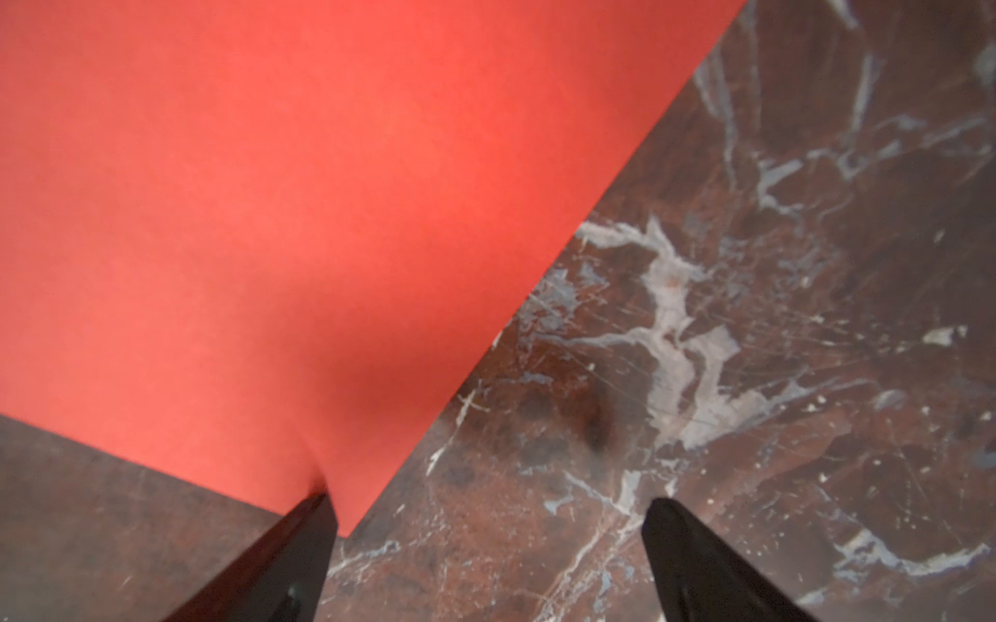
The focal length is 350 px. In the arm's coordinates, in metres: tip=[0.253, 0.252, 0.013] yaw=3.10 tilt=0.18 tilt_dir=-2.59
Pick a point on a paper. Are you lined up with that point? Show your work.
Paper: pixel (302, 216)
Going straight down, the gripper lands at: (485, 489)
Gap right in the image: about -0.037 m
Gap up in the image: about 0.073 m
Image right, in the arm's axes = (cos(yaw), sin(yaw)) = (cos(3.10), sin(3.10)) = (-0.999, 0.042)
Image up, in the arm's axes = (-sin(yaw), cos(yaw)) = (-0.042, -0.999)
Move = gap right * image right + gap up * image up = -0.037 * (-0.999, 0.042) + 0.073 * (-0.042, -0.999) = (0.034, -0.074) m
New position = tip + move = (0.253, 0.252) + (0.034, -0.074) = (0.287, 0.178) m
Length of the move = sqrt(0.034^2 + (-0.074)^2) = 0.081 m
Lined up (within 0.02 m)? 0.081 >= 0.02, so no
